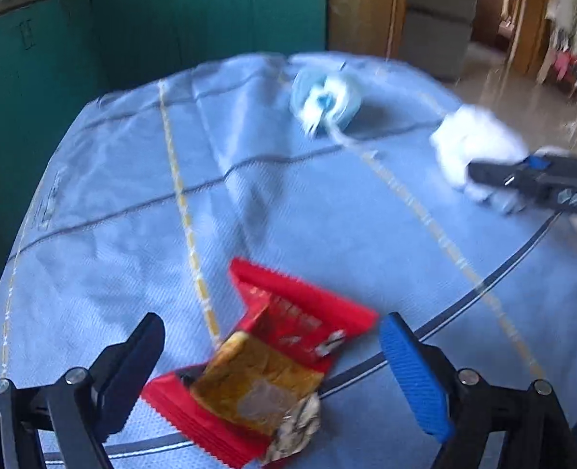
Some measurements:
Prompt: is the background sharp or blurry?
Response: The far background is blurry, with soft edges and little detail.

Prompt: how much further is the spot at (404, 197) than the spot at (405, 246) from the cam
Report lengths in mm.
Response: It's 29 millimetres farther away.

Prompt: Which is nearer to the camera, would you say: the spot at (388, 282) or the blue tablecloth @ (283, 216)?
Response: The spot at (388, 282), by the look of it.

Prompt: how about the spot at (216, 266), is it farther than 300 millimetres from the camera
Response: nope

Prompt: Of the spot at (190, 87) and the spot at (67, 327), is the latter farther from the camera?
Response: nope

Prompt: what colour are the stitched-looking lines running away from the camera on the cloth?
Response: pale yellow

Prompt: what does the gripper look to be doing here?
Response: It looks to be reaching with open jaws to pick up a small packet.

